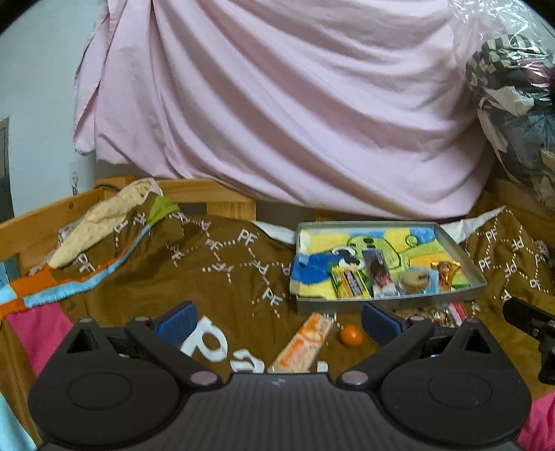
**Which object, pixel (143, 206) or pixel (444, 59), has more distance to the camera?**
pixel (444, 59)

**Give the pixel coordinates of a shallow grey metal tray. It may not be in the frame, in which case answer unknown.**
(457, 253)

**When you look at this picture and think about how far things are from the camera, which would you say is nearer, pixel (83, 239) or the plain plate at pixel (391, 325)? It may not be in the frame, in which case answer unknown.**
unknown

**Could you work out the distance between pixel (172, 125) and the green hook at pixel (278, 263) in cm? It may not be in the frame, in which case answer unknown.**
unknown

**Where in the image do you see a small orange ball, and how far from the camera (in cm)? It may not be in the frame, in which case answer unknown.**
(351, 335), 32.7 centimeters

